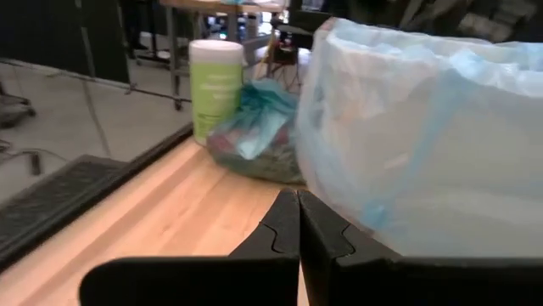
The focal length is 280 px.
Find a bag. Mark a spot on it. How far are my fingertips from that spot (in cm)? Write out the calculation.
Where the fingertips would meet: pixel (299, 204), depth ~ 11.0 cm
Bag: pixel (249, 141), depth ~ 49.8 cm
Ahead = object depth - fingertip depth = 49.8 - 11.0 = 38.8 cm
Right of the fingertips ~ -5.3 cm
Down from the fingertips ~ -4.5 cm
Straight-line distance = sqrt(ahead**2 + right**2 + down**2) = sqrt(38.8**2 + (-5.3)**2 + (-4.5)**2) = 39.4 cm
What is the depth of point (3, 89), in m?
2.597
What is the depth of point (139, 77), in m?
3.594
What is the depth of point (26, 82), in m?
3.100
